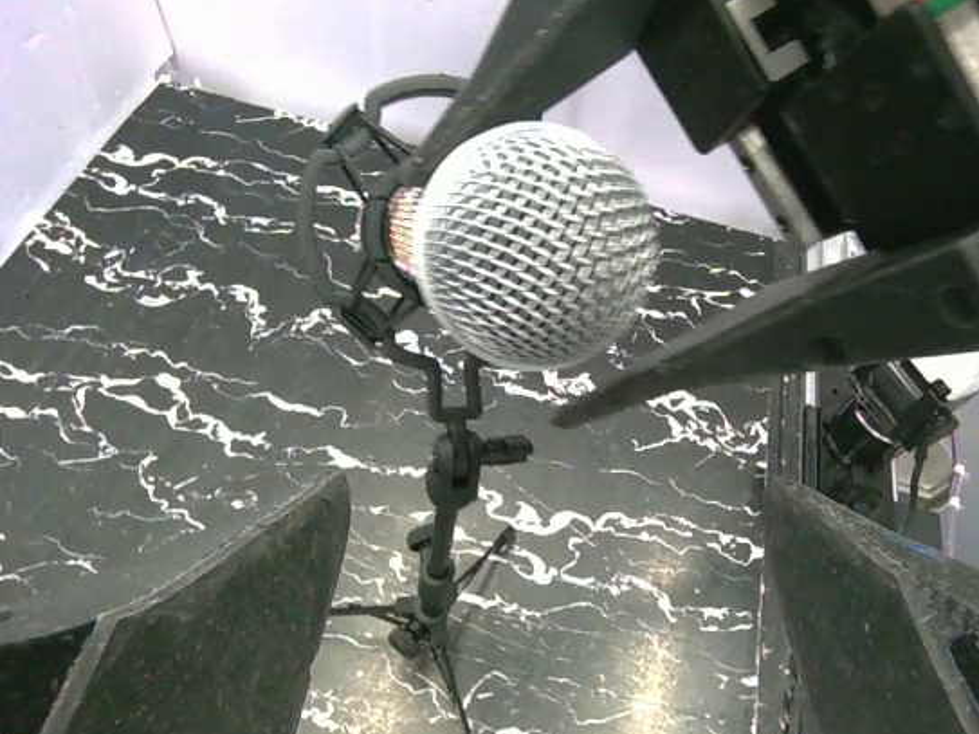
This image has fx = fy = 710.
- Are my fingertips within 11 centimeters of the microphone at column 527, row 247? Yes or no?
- Yes.
